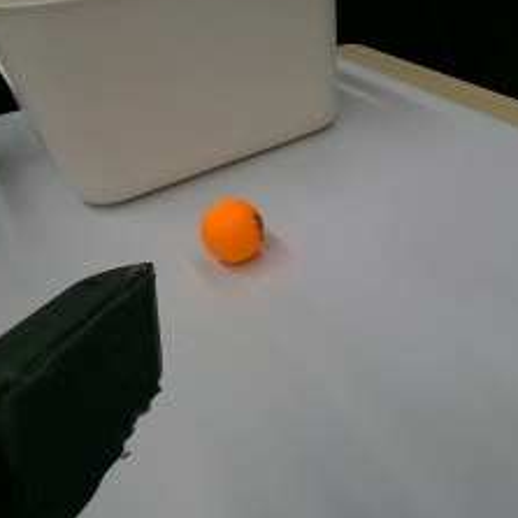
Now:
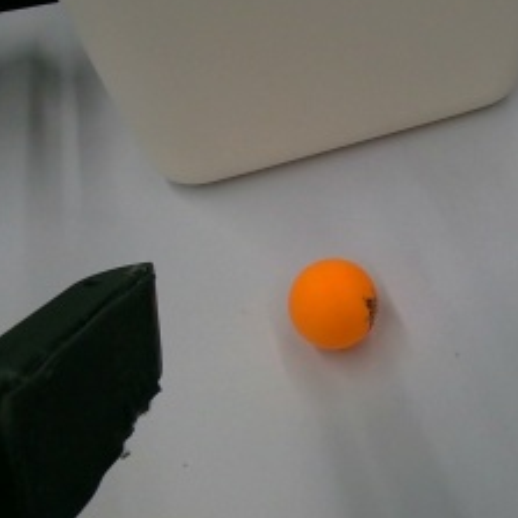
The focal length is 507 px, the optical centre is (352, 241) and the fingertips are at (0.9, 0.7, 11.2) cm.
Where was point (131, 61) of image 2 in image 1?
[60, 93]
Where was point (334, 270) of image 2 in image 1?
[227, 200]
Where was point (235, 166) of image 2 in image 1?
[143, 182]
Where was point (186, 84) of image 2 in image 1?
[102, 111]
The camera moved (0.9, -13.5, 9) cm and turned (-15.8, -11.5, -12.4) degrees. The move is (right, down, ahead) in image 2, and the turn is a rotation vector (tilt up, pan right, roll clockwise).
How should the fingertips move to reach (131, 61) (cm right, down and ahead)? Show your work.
Same point in image 1: (60, 93)
Lens distortion: small
Corrected for the turn = (60, 93) rotated by (15.8, 11.5, 12.4) degrees = (207, -109)
Parallax in y = -109 - 61 = -170 px
Pixels from centre = -109 - 241 = -350 px
Depth = (focal length × move down - pixels from centre × move ahead) / parallax = (507 × (-13.5) - (-350) × 9) / (-170) = (-6844.5 - (-3150)) / (-170) = -3694.5 / (-170) = 21.7 cm
Right of the camera = (x - centre x) × depth / focal length = (131 - 352) × 21.7 / 507 = -9.5 cm
Down from the camera = (y - centre y) × depth / focal length = (61 - 241) × 21.7 / 507 = -7.7 cm
Offset = (right, down, depth) - fingertips = (-9.5, -7.7, 21.7) - (0.9, 0.7, 11.2) = (-10.4, -8.4, 10.5) cm
Between the fingers? no
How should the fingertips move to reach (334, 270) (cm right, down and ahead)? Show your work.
Same point in image 1: (227, 200)
Lens distortion: small
Corrected for the turn = (227, 200) rotated by (15.8, 11.5, 12.4) degrees = (354, 40)
Parallax in y = 40 - 270 = -230 px
Pixels from centre = 40 - 241 = -201 px
Depth = (focal length × move down - pixels from centre × move ahead) / parallax = (507 × (-13.5) - (-201) × 9) / (-230) = (-6844.5 - (-1809)) / (-230) = -5035.5 / (-230) = 21.9 cm
Right of the camera = (x - centre x) × depth / focal length = (334 - 352) × 21.9 / 507 = -0.8 cm
Down from the camera = (y - centre y) × depth / focal length = (270 - 241) × 21.9 / 507 = 1.3 cm
Offset = (right, down, depth) - fingertips = (-0.8, 1.3, 21.9) - (0.9, 0.7, 11.2) = (-1.7, 0.6, 10.7) cm
Between the fingers? no
